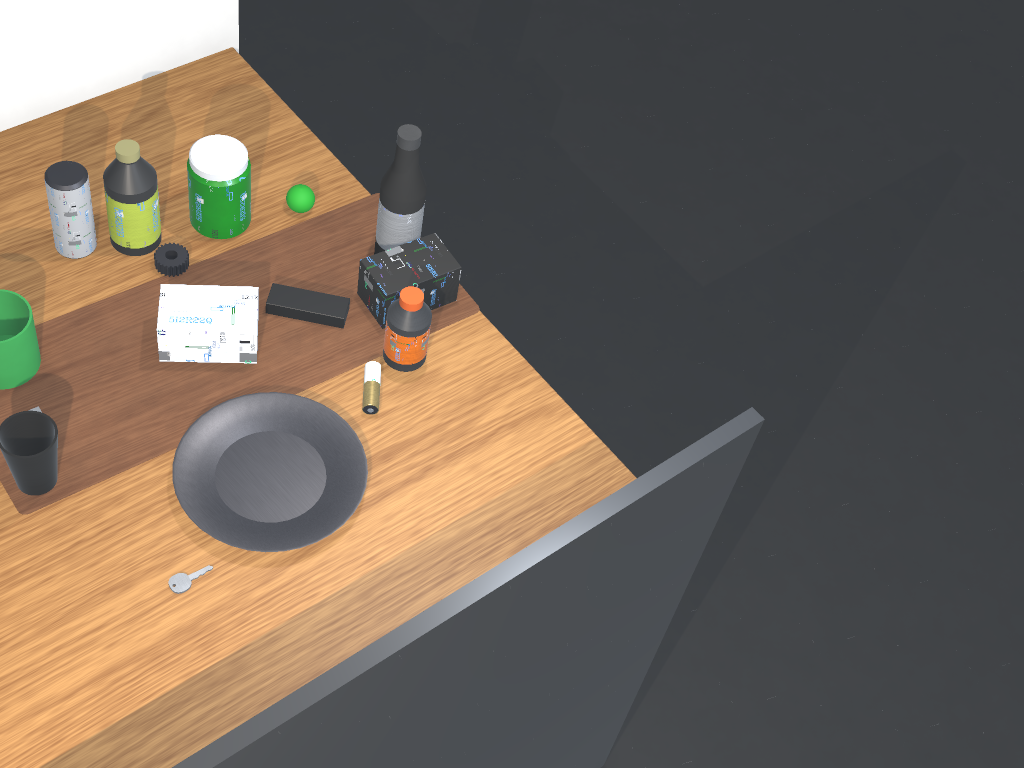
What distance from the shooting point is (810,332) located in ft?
9.630

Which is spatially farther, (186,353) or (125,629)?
(186,353)

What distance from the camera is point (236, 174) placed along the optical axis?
1875 millimetres

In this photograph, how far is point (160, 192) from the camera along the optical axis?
1.997 metres

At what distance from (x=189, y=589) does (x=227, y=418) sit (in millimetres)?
233

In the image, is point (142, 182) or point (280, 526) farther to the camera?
point (142, 182)

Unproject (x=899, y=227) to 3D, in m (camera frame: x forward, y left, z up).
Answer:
(3.163, -0.849, 0.343)

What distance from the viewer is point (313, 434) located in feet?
5.822

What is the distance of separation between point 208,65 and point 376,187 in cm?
86.8

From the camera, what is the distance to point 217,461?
5.694ft

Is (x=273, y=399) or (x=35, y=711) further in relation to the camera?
(x=273, y=399)

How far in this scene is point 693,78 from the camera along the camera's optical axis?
11.084ft

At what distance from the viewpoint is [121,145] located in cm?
181.3

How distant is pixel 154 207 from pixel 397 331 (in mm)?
368

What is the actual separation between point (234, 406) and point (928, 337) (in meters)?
1.700

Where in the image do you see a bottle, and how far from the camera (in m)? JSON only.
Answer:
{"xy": [407, 331], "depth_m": 1.800}

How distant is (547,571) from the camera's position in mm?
1455

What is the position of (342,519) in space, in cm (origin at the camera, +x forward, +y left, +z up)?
(169.4, 19.9, -15.9)
